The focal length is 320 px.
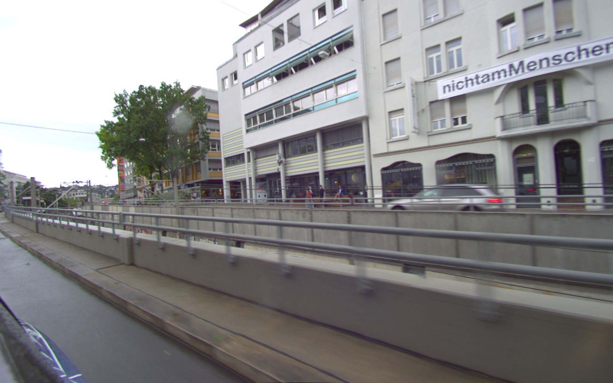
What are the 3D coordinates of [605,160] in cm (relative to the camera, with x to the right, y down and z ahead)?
(1503, -145, 1574)

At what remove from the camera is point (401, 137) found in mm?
22436

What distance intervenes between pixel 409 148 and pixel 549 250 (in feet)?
46.3

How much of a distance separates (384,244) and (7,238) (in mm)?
15134

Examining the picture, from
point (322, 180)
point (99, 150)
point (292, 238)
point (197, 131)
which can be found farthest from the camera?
point (99, 150)

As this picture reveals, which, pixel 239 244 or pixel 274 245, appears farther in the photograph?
pixel 239 244

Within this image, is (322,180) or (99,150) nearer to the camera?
(322,180)

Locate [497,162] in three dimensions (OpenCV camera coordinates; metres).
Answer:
(11.37, -1.59, 18.54)

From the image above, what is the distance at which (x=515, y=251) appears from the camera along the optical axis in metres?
8.90

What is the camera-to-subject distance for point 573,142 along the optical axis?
18451 millimetres

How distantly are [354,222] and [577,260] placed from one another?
6591 millimetres

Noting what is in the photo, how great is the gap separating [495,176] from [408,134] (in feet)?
19.2

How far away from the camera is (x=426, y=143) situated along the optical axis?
830 inches

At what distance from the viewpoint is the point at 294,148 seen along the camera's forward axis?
32517 millimetres

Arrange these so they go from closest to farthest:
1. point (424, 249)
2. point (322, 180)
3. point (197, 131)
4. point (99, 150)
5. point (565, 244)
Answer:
point (565, 244)
point (424, 249)
point (322, 180)
point (197, 131)
point (99, 150)

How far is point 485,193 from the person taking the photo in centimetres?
1150

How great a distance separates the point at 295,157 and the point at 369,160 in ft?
27.1

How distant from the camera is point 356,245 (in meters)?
12.4

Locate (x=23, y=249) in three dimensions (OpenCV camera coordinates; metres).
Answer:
(-8.59, 1.76, 9.83)

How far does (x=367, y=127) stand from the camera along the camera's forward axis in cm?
2430

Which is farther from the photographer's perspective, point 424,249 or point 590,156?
point 590,156

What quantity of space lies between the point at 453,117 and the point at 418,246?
12721 mm

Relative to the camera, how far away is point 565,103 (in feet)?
54.8
